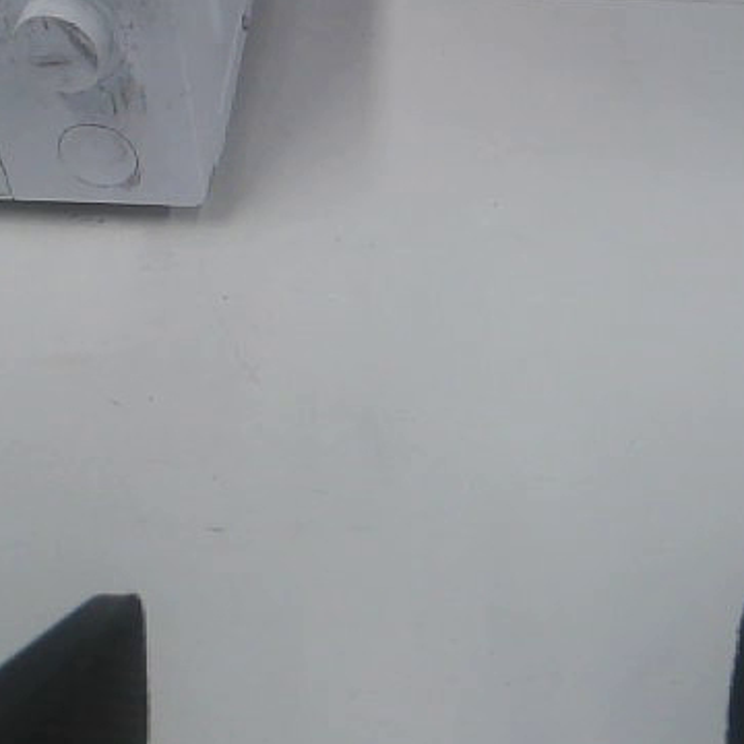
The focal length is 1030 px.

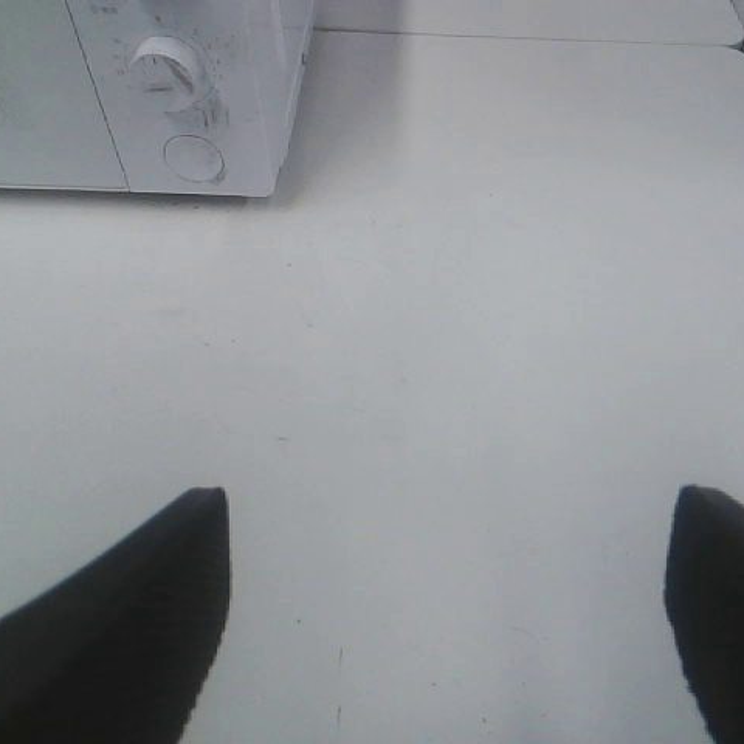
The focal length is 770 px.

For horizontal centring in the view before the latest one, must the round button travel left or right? right
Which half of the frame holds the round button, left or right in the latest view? left
